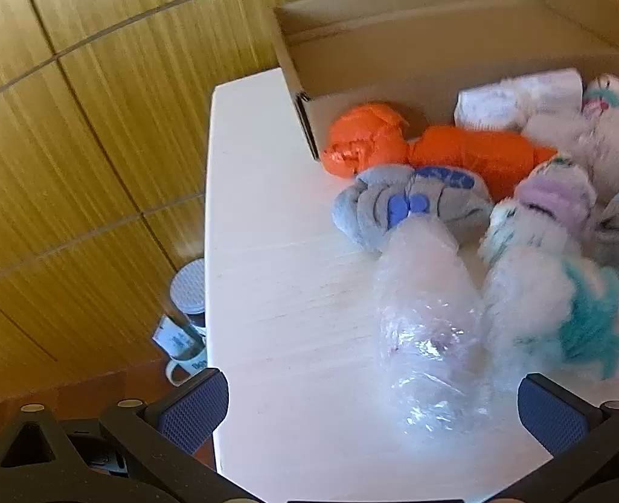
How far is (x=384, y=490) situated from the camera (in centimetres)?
14.6

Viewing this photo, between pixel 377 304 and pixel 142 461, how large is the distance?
10.9 centimetres

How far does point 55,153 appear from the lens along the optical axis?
48.0 centimetres

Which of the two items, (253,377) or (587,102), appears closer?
(253,377)

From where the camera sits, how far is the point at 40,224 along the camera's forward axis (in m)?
0.544

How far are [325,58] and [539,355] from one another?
0.346 metres

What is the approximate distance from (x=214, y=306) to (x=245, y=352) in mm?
36

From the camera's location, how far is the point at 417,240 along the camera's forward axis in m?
0.167

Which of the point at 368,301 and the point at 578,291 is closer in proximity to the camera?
the point at 578,291

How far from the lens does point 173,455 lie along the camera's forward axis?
0.249 feet

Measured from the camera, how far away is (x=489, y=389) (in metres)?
0.147

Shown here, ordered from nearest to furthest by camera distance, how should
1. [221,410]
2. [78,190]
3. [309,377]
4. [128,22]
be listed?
1. [221,410]
2. [309,377]
3. [128,22]
4. [78,190]

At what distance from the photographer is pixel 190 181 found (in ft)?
1.808

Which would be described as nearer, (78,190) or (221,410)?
(221,410)

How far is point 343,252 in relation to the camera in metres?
0.229

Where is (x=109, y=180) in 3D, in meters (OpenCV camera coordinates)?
(-0.253, -0.089, 0.524)

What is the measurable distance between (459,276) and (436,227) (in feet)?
0.091

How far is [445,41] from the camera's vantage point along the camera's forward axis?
1.230 ft

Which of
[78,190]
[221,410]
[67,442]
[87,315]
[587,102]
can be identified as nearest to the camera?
[67,442]

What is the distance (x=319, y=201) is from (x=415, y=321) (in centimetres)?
12.7

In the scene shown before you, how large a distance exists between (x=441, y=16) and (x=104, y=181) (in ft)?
1.429

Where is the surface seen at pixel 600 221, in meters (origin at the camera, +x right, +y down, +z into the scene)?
(0.119, -0.014, 0.159)

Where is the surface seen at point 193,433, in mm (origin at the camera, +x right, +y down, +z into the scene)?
(-33, 48, 112)
